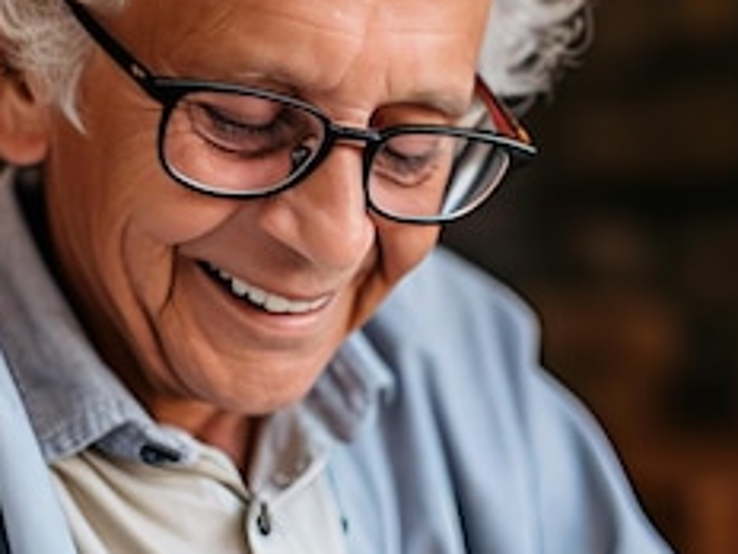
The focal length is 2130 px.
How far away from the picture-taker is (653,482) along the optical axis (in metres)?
2.95

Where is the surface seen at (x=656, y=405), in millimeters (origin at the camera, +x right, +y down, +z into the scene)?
(466, 209, 3455)

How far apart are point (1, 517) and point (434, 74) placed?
11.1 inches

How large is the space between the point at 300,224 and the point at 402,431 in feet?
0.71

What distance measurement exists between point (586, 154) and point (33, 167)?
12.6 feet

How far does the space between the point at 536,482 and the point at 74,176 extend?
322 mm

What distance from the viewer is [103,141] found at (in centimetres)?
101

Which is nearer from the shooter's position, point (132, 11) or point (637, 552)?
point (132, 11)

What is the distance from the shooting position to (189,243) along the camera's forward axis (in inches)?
39.1

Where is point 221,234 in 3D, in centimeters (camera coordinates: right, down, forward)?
(-7, -2, 99)

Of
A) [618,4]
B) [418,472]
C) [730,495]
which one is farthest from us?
[618,4]

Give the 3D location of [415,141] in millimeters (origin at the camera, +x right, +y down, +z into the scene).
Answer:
(22, -64, 1010)

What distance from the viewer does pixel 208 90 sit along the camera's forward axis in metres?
0.95

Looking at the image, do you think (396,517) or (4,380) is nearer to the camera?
(4,380)

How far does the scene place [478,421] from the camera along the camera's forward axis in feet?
3.85

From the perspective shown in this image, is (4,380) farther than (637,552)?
No

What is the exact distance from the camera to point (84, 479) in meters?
1.02

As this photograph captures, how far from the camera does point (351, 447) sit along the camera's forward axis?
3.76 ft

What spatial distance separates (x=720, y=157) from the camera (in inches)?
182

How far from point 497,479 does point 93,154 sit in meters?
0.29

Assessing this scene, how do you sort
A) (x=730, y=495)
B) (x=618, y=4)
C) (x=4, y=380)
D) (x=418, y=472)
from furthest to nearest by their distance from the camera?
(x=618, y=4)
(x=730, y=495)
(x=418, y=472)
(x=4, y=380)

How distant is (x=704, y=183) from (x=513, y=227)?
454 mm

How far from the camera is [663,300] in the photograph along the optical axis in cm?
478
